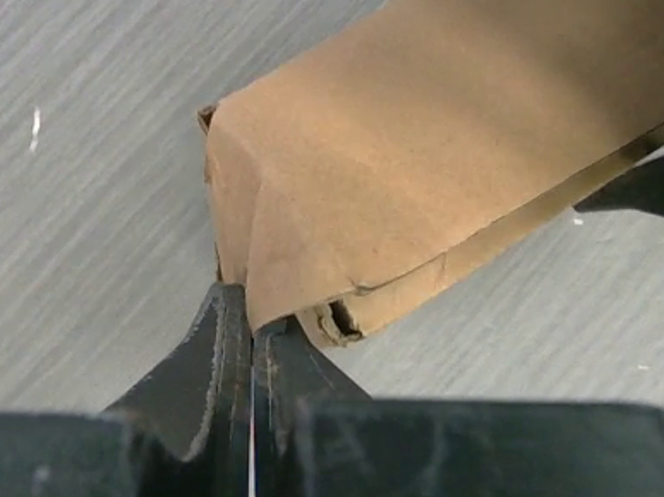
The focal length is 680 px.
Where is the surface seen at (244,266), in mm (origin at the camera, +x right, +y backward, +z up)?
(-17, -132, -3)

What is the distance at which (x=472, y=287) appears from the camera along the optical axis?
35.1 centimetres

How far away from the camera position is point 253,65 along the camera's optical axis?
14.20 inches

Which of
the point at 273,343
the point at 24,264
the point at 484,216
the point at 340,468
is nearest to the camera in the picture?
the point at 340,468

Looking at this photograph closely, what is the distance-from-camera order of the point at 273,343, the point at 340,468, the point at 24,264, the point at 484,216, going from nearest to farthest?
the point at 340,468
the point at 273,343
the point at 484,216
the point at 24,264

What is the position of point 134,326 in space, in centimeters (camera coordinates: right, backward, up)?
(-10.2, -34.2, -4.0)

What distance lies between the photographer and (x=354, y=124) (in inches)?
5.28

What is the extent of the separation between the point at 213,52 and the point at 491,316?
20.2cm

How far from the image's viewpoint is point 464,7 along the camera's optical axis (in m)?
0.15

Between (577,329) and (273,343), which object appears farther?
(577,329)

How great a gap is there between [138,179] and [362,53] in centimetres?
23.3

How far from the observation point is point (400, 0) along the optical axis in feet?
0.51

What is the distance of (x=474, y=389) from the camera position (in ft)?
1.13

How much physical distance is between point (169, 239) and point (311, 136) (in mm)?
233

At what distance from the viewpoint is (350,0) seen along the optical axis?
367 mm

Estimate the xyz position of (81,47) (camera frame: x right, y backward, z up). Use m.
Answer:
(-0.140, -0.359, 0.112)

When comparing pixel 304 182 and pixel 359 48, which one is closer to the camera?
pixel 304 182

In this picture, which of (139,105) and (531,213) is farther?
(139,105)

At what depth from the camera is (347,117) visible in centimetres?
13.5

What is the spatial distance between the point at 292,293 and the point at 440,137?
4.5 cm

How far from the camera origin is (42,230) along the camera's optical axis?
346 millimetres

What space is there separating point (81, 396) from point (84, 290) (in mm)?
54

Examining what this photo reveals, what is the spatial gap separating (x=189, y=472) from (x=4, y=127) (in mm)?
361
